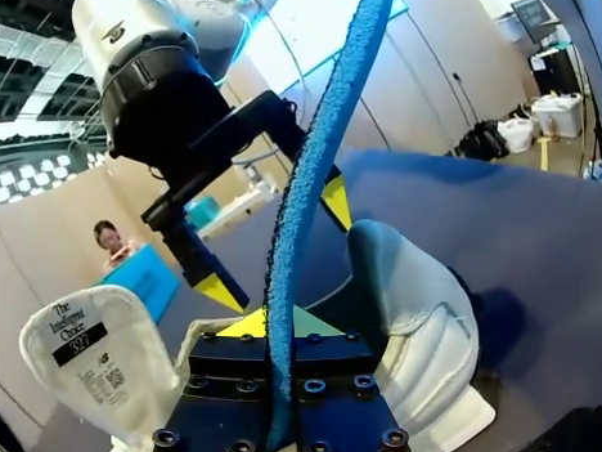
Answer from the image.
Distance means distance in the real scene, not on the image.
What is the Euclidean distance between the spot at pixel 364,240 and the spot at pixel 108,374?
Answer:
0.5 feet
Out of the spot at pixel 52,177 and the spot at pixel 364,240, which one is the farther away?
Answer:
The spot at pixel 52,177
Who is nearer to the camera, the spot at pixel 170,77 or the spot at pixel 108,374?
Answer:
The spot at pixel 108,374
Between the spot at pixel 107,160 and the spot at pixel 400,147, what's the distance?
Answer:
9.4 feet
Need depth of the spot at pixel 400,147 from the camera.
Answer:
6.8 feet
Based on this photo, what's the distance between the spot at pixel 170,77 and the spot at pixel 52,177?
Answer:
21.6 feet
